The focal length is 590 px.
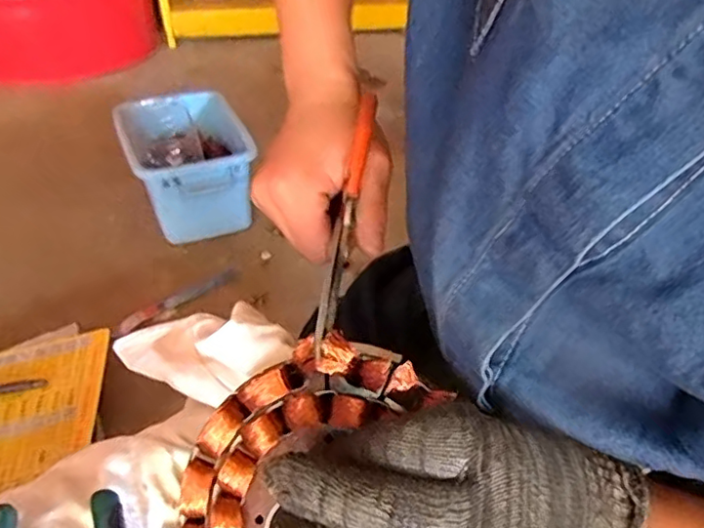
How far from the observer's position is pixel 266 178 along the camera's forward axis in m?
0.35

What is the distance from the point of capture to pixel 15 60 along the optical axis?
1404 mm

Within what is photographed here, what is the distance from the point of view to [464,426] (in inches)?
8.60

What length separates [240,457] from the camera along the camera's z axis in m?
0.26

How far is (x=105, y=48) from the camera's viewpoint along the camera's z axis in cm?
154.0

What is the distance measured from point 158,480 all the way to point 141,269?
746 millimetres

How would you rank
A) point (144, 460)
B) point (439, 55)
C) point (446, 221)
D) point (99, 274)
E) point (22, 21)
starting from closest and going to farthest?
point (446, 221) < point (439, 55) < point (144, 460) < point (99, 274) < point (22, 21)

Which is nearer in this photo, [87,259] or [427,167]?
[427,167]

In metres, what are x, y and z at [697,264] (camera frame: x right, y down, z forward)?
(0.104, 0.000, 0.168)

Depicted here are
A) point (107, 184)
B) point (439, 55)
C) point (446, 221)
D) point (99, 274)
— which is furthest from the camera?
point (107, 184)

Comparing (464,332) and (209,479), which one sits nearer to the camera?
(464,332)

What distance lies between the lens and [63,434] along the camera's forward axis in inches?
23.43

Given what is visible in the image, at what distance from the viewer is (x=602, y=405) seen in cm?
23.4

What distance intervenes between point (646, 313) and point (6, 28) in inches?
60.90

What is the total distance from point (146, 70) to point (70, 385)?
1194 millimetres

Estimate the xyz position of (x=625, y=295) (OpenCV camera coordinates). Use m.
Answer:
(0.088, 0.010, 0.182)

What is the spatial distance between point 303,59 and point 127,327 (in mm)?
633

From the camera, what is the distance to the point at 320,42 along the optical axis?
1.218 ft

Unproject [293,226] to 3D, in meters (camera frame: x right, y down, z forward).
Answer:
(-0.033, -0.021, 0.349)

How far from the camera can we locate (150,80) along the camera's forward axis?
64.54 inches

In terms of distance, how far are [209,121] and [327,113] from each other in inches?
33.45

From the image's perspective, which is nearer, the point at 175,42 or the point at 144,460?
the point at 144,460

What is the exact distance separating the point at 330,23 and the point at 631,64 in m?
0.25
